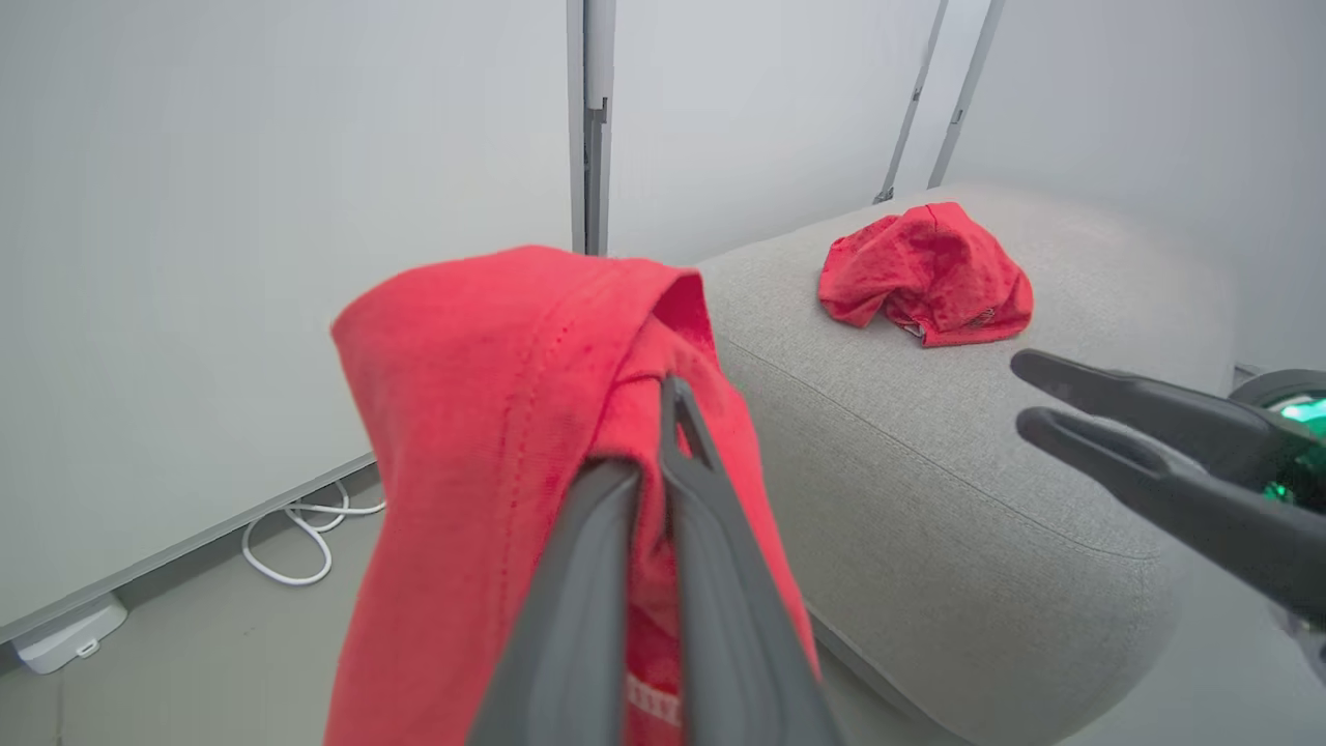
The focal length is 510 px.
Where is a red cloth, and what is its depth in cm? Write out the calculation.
Location: (923, 265)
Opposite edges: (917, 207), (930, 346)
Span in the image = √((930 - 917)² + (346 - 207)²) = 140 px
Actual span ≈ 12.8 cm
Distance from the camera = focal length × actual span / span in the image = 510 × 12.8 / 140 = 46.6 cm
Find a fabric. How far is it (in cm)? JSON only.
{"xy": [987, 576], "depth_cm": 35.6}
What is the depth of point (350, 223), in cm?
55.3
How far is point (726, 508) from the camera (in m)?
0.07
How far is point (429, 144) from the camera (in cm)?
57.7
